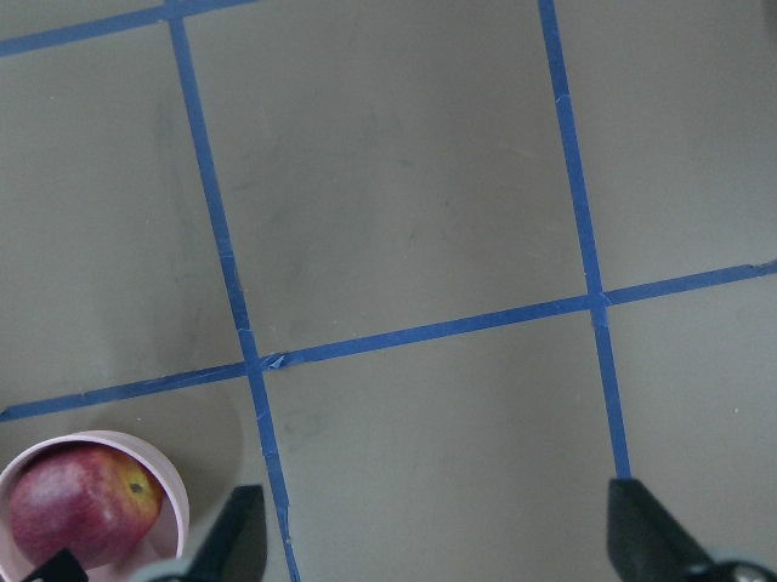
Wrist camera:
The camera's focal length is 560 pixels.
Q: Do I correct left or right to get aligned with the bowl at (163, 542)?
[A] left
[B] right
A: [A]
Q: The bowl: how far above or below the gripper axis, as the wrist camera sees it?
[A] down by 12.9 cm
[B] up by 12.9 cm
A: [A]
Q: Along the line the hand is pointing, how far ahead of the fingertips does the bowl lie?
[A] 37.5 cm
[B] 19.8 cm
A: [B]
